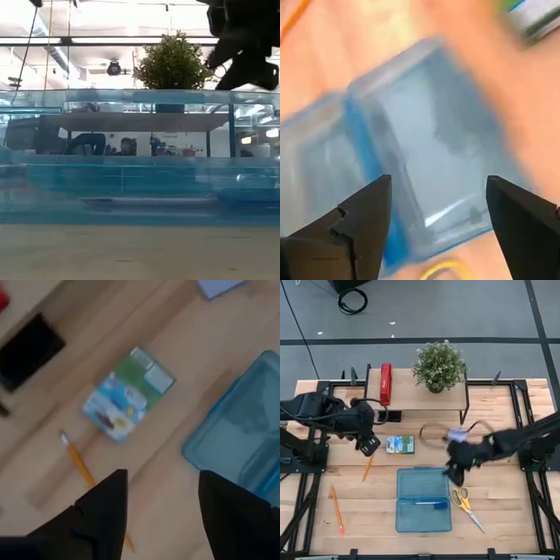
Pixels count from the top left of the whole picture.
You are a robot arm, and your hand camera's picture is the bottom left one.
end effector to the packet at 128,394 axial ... 26.9 centimetres
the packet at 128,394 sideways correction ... 2.8 centimetres to the left
